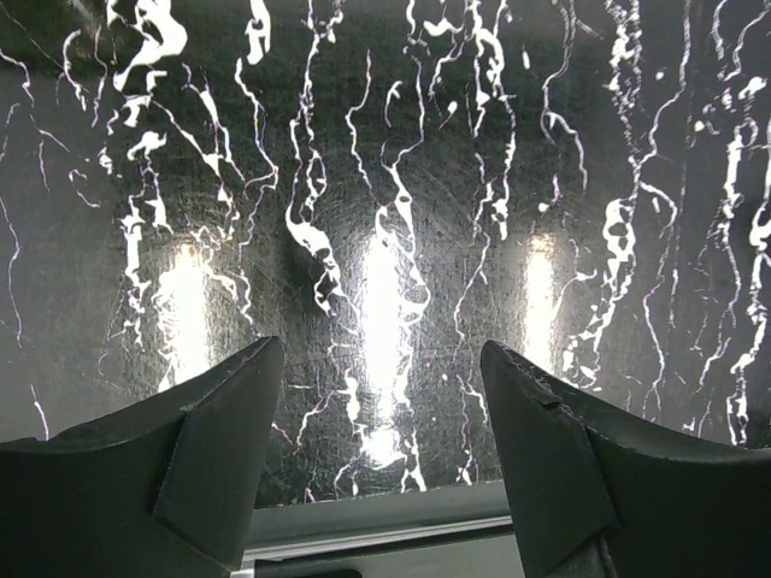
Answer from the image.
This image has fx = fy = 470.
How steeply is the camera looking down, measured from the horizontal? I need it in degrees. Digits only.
76
